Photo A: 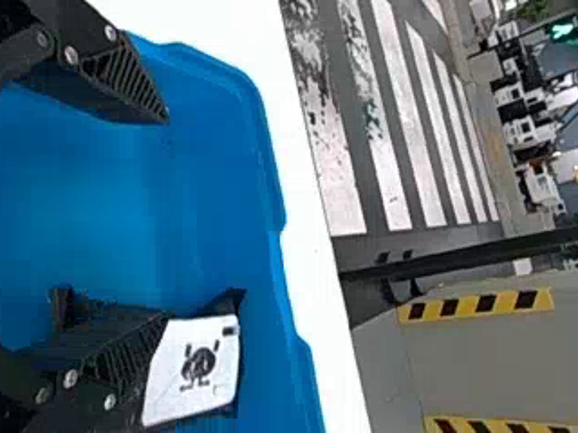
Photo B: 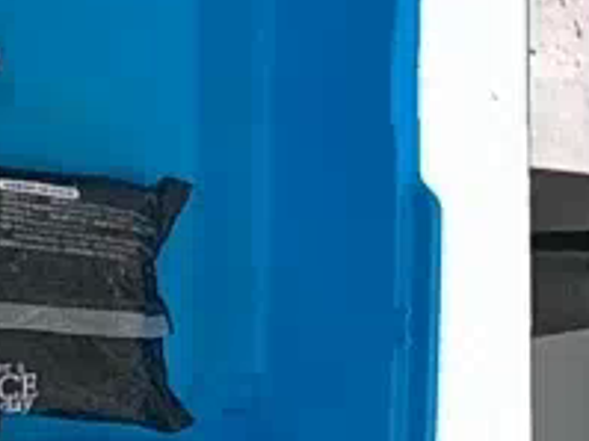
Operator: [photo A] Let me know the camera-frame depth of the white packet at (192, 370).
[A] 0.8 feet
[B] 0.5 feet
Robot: [A]
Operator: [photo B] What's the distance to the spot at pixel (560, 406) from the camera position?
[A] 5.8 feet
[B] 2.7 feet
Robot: [A]
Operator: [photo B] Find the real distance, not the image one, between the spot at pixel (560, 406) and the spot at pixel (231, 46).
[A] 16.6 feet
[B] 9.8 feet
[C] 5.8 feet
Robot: [C]
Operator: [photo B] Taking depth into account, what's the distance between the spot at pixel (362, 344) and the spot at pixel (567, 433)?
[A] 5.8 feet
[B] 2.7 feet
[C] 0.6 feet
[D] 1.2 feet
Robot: [A]
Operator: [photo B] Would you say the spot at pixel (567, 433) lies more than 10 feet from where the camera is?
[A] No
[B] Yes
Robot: [A]
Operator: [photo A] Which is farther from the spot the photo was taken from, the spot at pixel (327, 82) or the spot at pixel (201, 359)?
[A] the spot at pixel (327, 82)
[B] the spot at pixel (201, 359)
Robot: [A]
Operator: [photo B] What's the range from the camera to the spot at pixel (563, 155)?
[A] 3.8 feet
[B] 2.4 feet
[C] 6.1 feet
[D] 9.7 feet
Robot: [C]
